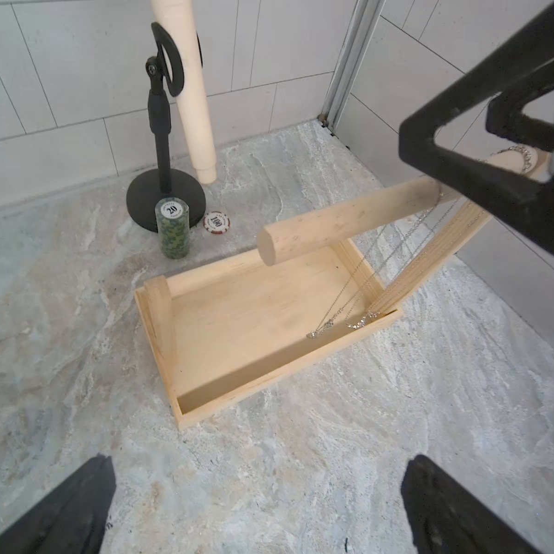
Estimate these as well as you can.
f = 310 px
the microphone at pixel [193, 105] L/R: Left.
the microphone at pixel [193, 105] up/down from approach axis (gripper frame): Up by 103 mm.
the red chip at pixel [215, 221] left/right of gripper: Left.
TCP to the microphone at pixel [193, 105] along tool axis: 294 mm.
